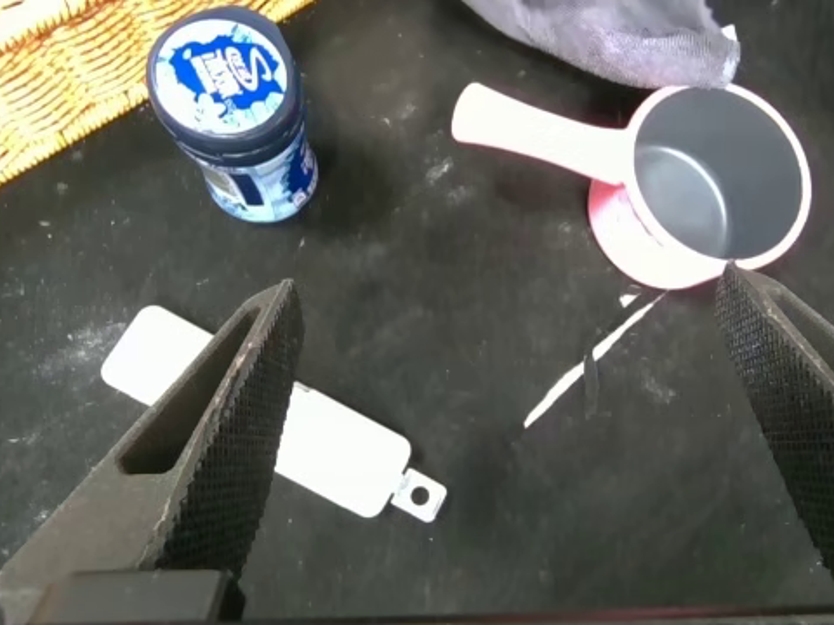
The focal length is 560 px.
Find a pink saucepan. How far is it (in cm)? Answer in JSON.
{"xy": [709, 174], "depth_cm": 29.2}
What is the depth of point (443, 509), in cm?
24.5
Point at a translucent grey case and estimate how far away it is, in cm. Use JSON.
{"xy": [336, 457], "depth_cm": 22.9}
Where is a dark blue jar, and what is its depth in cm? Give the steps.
Position in the image: (231, 113)
Edge pixels: (176, 142), (304, 91)
Size in the image = sqrt((304 - 176)^2 + (142 - 91)^2) = 138 px
Actual size ≈ 4.5 cm
Distance from the camera = focal length * actual size / size in the image = 560 * 4.5 / 138 = 18.3 cm
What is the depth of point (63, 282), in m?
0.24
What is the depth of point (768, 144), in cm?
25.6
